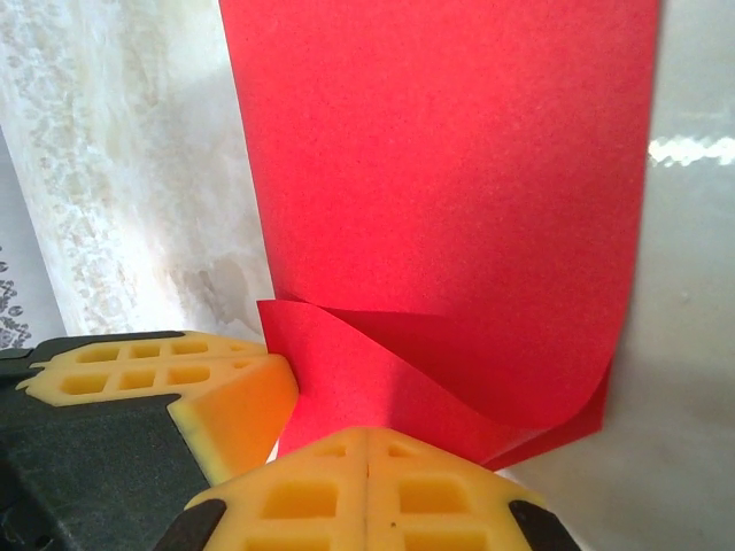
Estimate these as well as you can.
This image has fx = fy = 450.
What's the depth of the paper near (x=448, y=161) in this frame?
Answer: Its depth is about 79 millimetres.
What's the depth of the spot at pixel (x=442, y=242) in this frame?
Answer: Its depth is about 84 millimetres.
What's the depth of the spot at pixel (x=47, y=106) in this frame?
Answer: Its depth is about 294 millimetres.
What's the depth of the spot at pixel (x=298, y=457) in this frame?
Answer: Its depth is about 77 millimetres.
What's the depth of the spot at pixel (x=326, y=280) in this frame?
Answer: Its depth is about 115 millimetres.
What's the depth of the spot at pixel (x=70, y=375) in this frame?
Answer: Its depth is about 110 millimetres.
